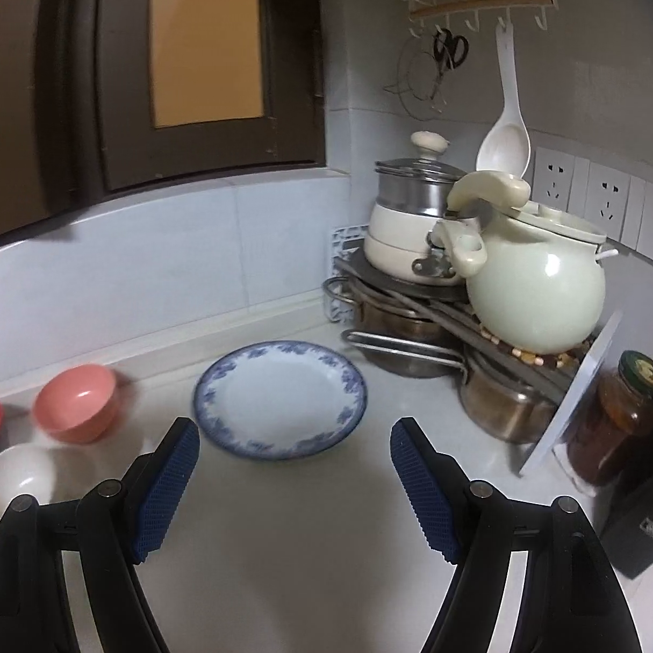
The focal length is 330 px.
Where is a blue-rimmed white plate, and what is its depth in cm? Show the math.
Location: (279, 399)
Edge pixels: (193, 400), (366, 400)
Size in pixels = 366 - 193 = 173 px
Physical size ≈ 21.4 cm
Distance = focal length · physical size / size in pixels = 330 · 21.4 / 173 = 40.8 cm
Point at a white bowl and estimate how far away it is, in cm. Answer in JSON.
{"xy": [37, 482], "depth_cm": 27.0}
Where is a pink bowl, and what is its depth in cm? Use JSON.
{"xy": [76, 407], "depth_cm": 37.5}
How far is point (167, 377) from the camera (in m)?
0.458
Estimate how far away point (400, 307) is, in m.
0.391
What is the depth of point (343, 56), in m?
0.368
